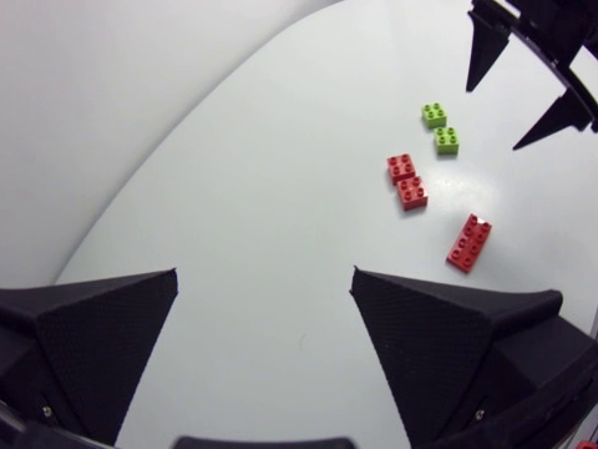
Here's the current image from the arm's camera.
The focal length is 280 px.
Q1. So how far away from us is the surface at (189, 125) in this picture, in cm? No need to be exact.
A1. 60 centimetres

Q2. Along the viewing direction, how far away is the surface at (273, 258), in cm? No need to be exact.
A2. 36 centimetres

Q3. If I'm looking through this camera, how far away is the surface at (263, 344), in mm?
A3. 303 millimetres

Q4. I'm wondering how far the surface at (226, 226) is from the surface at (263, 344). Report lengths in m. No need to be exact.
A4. 0.18 metres

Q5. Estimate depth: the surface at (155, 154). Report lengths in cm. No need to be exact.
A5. 59 centimetres

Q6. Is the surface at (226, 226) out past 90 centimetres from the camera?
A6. no

